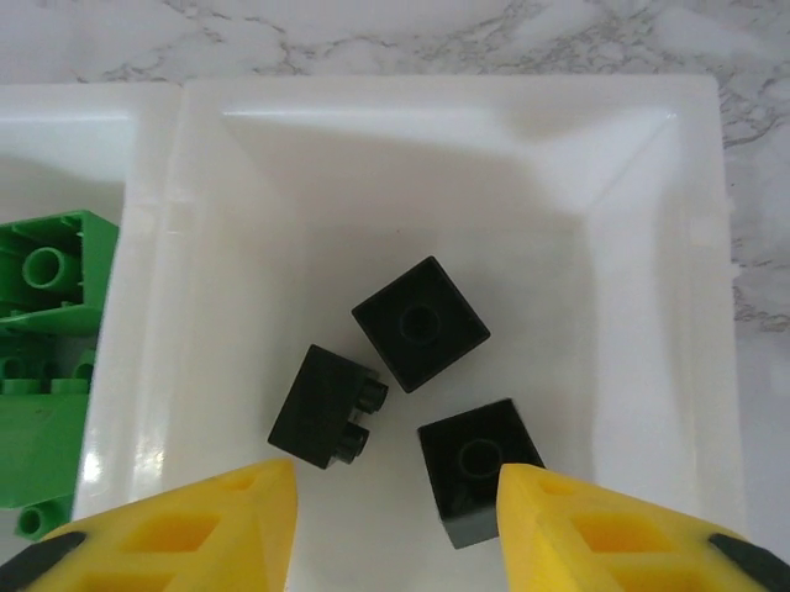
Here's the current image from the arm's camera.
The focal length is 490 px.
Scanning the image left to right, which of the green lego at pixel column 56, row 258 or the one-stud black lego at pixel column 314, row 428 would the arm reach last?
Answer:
the one-stud black lego
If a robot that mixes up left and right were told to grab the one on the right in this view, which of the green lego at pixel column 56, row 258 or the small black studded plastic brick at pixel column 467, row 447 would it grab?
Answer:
the green lego
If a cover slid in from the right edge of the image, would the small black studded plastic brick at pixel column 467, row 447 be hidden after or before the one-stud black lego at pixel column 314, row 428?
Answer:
before
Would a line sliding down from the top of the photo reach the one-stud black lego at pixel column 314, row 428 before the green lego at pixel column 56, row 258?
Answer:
no
